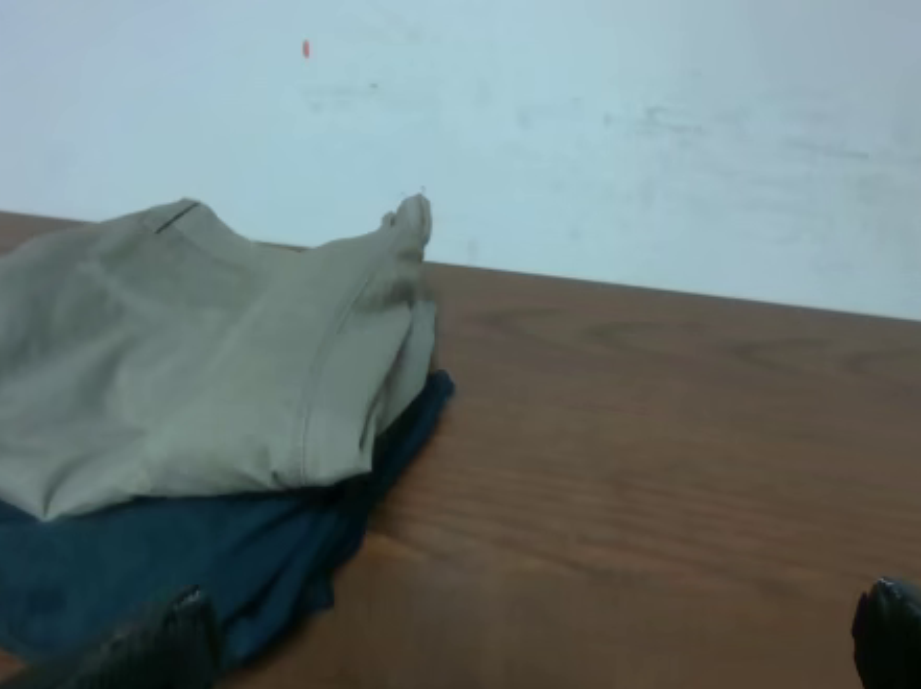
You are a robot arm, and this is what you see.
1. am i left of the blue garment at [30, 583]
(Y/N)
N
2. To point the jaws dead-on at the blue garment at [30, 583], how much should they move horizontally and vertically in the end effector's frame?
left: 18.0 cm; down: 9.7 cm
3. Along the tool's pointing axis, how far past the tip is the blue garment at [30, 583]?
10.9 cm
